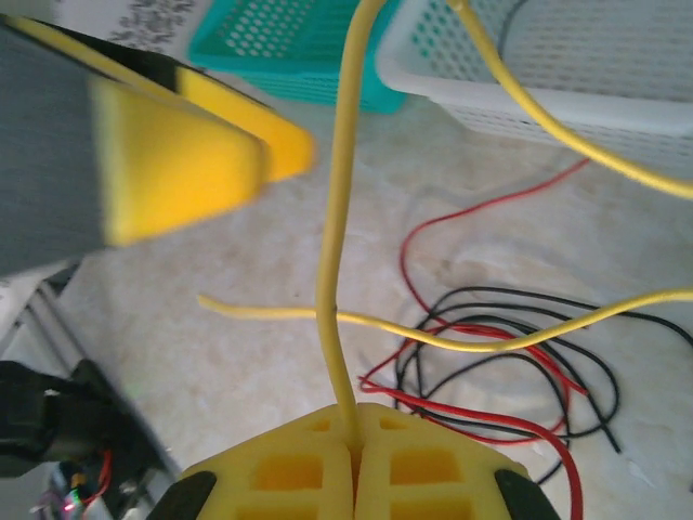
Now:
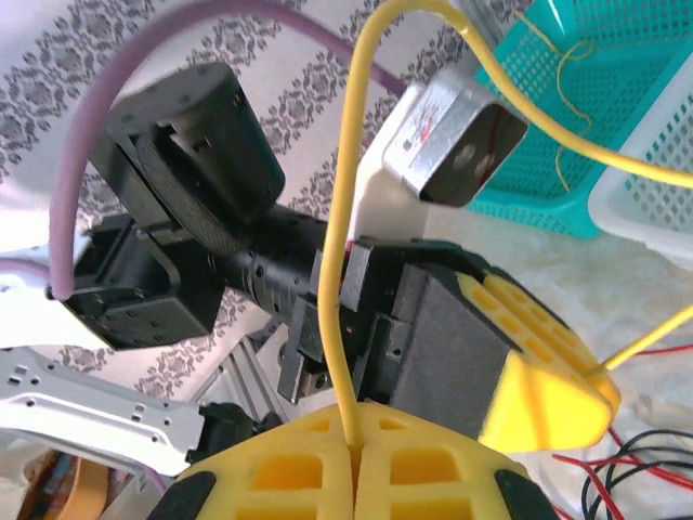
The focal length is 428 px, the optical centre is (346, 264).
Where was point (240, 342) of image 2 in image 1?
[38, 290]
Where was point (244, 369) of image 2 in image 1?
[46, 320]
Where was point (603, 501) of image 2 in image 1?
[413, 365]
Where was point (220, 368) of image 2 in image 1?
[17, 325]
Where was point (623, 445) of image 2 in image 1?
[430, 310]
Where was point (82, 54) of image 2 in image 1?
out of view
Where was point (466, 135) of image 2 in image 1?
out of view
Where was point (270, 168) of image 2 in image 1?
moved
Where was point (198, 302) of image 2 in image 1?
moved
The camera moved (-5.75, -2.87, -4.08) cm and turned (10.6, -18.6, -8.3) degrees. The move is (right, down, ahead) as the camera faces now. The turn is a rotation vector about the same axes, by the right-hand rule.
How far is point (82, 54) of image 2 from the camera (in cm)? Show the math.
In image 1: out of view, so can't triangulate
Estimated depth ≈ 56.1 cm
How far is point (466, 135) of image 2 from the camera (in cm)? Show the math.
In image 1: out of view, so can't triangulate
Estimated depth ≈ 14.6 cm
